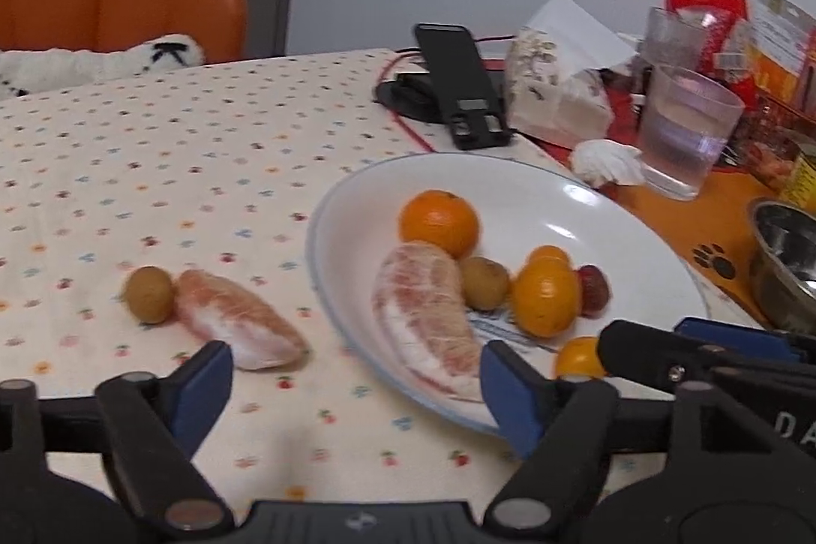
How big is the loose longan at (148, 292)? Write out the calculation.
True span ≈ 2.8 cm
Opposite edges: (133, 270), (168, 320)
Span in pixels = √((168 − 133)² + (320 − 270)²) = 61 px
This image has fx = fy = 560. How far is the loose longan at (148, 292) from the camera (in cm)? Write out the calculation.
Distance from the camera = focal length × true span ÷ span in pixels = 560 × 2.8 ÷ 61 = 25.7 cm
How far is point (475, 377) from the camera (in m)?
0.219
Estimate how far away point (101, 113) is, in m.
0.415
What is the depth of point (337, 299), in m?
0.229
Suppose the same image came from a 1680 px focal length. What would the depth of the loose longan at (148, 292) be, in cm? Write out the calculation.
Distance from the camera = focal length × true span ÷ span in pixels = 1680 × 2.8 ÷ 61 = 77.1 cm
